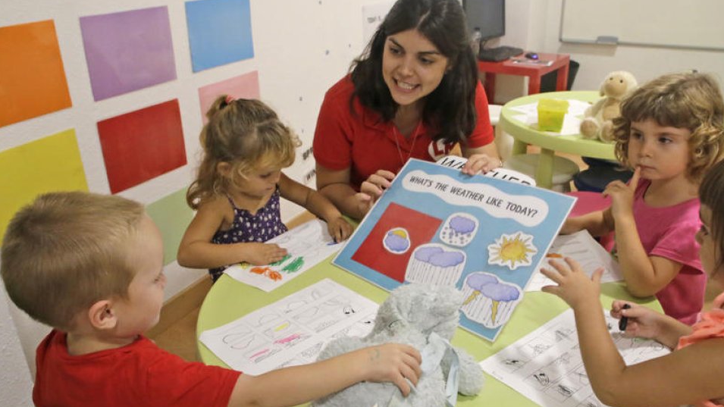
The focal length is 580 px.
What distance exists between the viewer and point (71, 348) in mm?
844

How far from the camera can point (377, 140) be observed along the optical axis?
1676 millimetres

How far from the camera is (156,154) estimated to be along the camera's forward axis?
6.77 feet

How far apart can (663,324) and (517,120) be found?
171 centimetres

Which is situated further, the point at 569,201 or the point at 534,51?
the point at 534,51

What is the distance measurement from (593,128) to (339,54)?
135 cm

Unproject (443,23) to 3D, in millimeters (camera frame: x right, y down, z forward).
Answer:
(211, -463, 1467)

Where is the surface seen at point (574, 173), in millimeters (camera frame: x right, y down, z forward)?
(1018, -146, 2740)

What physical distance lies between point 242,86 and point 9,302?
3.89 ft

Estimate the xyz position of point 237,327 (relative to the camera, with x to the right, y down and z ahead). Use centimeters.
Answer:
(-22, 22, 105)

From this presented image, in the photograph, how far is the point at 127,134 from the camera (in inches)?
76.1

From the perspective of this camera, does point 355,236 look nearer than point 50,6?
Yes

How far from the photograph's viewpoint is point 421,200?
4.16 feet

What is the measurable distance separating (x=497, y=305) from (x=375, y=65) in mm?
845

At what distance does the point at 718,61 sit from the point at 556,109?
2.85 m

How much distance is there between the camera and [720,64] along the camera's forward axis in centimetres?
434

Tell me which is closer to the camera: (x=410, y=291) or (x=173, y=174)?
(x=410, y=291)

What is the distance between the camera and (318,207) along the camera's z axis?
154 cm

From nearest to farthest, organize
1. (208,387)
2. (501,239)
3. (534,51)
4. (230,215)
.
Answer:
(208,387) < (501,239) < (230,215) < (534,51)

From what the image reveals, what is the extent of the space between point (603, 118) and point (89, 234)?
209 centimetres

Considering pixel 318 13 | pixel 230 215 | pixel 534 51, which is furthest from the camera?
pixel 534 51

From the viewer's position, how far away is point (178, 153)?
215cm

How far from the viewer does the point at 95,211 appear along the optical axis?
80 cm
